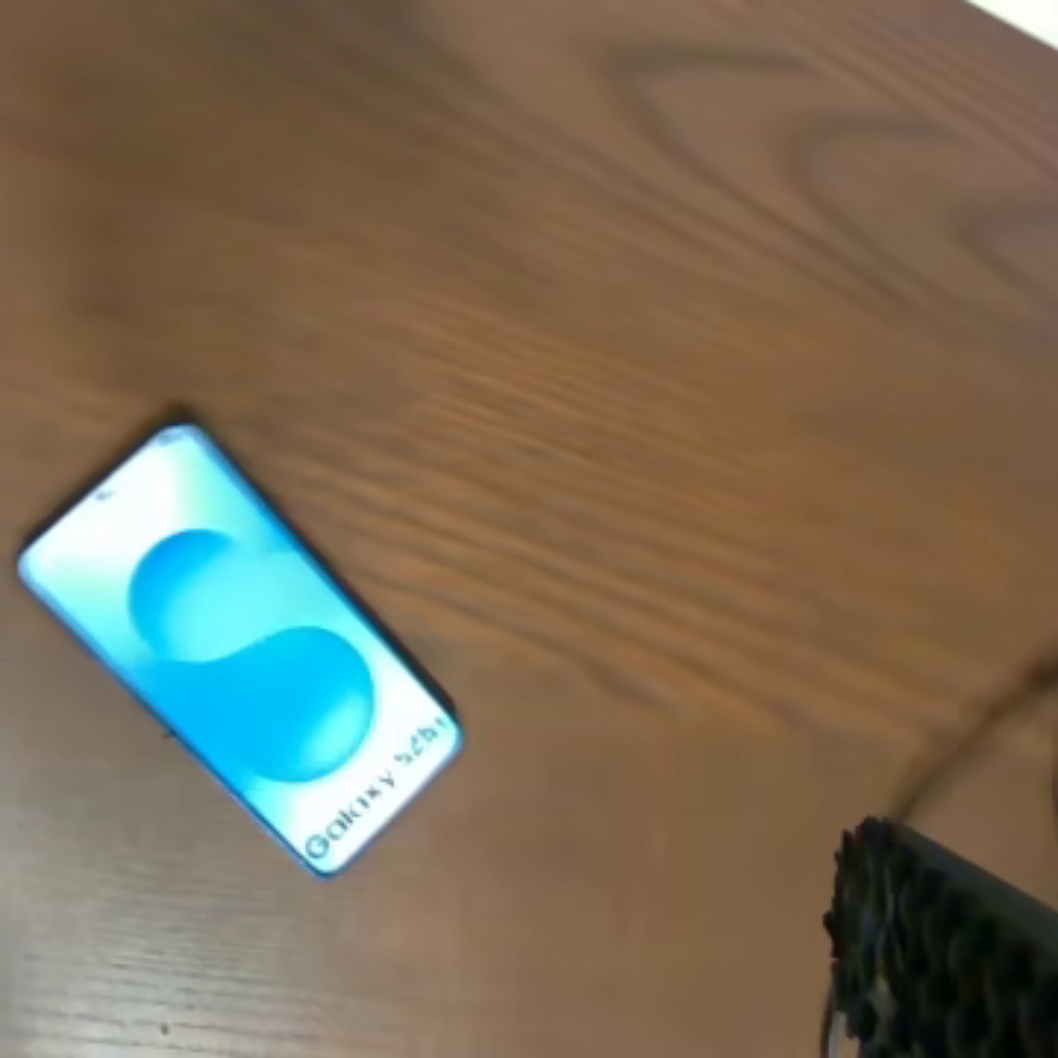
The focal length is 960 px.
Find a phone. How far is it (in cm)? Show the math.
Position in the image: (174, 571)
Opposite edges: (93, 485), (406, 803)
Size in pixels = √((406 - 93)² + (803 - 485)²) = 446 px
Real size ≈ 15.8 cm
Depth = focal length · real size / size in pixels = 960 · 15.8 / 446 = 34.0 cm
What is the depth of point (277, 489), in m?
0.339
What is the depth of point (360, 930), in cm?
35.1
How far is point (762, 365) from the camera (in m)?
0.410
